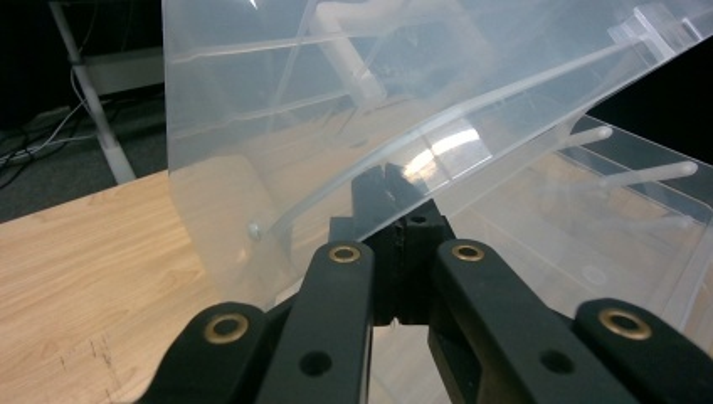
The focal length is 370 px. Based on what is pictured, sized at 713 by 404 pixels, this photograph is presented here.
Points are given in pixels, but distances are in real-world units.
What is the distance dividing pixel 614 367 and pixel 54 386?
1.190 feet

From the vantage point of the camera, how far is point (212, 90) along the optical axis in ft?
0.517

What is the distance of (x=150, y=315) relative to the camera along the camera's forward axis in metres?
0.322

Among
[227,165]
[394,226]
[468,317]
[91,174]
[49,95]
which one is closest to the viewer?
[468,317]

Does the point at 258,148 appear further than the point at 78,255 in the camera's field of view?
No

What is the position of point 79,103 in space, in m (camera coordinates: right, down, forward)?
(-1.316, -0.470, 1.722)

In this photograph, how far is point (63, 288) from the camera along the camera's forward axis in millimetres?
334

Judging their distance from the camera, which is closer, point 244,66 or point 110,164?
point 244,66

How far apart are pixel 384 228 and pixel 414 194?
12 mm

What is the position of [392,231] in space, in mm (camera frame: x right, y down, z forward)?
(9, 7, 92)

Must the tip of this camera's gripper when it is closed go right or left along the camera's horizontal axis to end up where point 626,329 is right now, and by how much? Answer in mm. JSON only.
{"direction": "right", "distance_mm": 34}

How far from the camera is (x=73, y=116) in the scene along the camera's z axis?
5.571 feet

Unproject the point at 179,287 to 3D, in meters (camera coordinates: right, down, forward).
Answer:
(-0.169, 0.081, 0.347)

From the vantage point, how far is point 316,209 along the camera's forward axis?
0.104m

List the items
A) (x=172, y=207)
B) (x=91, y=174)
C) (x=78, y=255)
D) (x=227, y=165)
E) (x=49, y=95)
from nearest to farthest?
1. (x=227, y=165)
2. (x=78, y=255)
3. (x=172, y=207)
4. (x=91, y=174)
5. (x=49, y=95)

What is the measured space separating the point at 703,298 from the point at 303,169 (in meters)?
0.487

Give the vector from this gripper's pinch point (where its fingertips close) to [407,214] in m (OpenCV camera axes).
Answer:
(0.004, -0.004, -0.020)

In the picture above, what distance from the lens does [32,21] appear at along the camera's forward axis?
1.481m

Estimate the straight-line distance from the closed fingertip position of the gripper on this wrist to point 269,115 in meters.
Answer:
0.059

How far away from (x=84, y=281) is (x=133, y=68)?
1.458 m

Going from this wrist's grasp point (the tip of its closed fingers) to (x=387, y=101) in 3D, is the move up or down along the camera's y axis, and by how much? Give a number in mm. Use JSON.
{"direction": "up", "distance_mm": 38}

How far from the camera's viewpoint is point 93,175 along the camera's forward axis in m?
1.443

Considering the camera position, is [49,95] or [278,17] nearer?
[278,17]

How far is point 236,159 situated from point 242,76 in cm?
3.7

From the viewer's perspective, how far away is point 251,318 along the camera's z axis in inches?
2.42

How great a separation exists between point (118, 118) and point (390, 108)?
2079 millimetres

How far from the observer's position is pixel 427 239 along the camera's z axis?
0.089 meters
